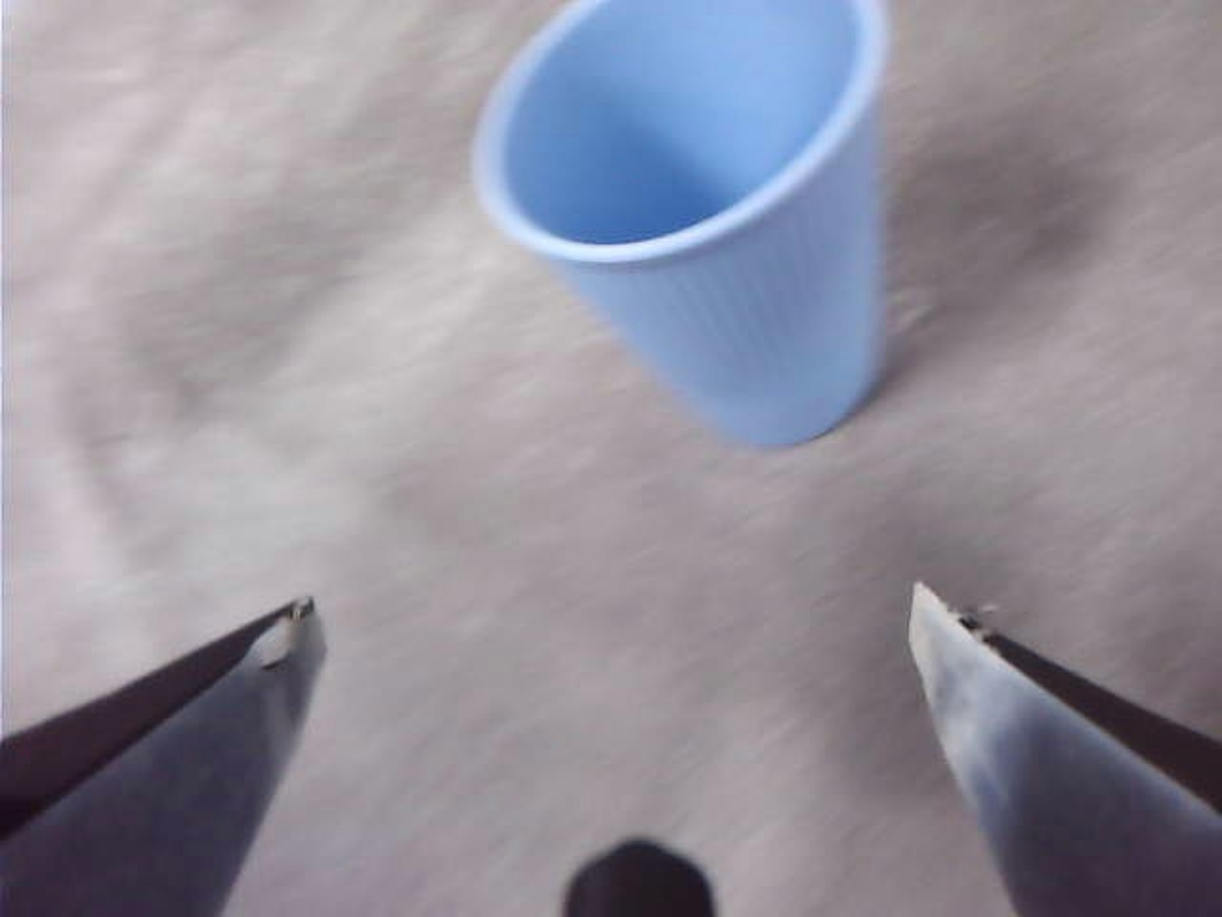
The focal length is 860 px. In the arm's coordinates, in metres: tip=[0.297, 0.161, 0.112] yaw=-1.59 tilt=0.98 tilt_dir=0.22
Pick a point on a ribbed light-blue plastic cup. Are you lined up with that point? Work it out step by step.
Ribbed light-blue plastic cup: at (676, 148)
Spot straight below the gripper: (756, 764)
Error right in the image: about 0.006 m (measured parallel to the ground, though from here the point appears left of the landing spot)
Error up in the image: about 0.133 m
Image right, in the arm's axes = (cos(yaw), sin(yaw)) = (cos(-1.59), sin(-1.59)) = (-0.019, -1.000)
Image up, in the arm's axes = (-sin(yaw), cos(yaw)) = (1.000, -0.019)
Move = error right * image right + error up * image up = 0.006 * (-0.019, -1.000) + 0.133 * (1.000, -0.019) = (0.133, -0.009) m
New position = tip + move = (0.297, 0.161) + (0.133, -0.009) = (0.430, 0.152) m
Distance to move = sqrt(0.133^2 + (-0.009)^2) = 0.133 m
Lined up (within 0.02 m)? 0.133 >= 0.02, so no
